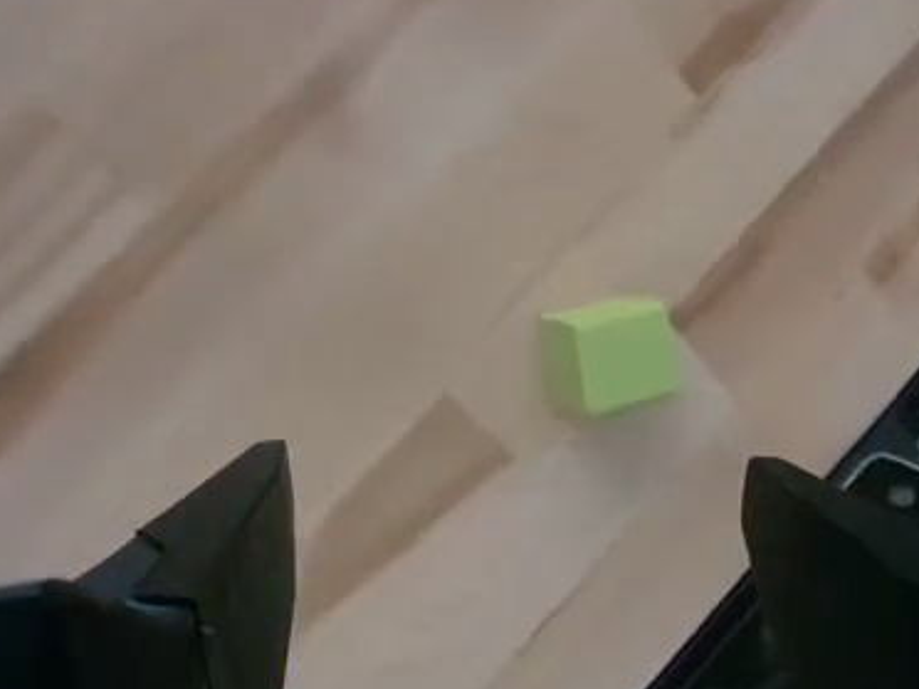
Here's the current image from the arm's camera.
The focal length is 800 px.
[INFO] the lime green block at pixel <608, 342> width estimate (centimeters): 4.0
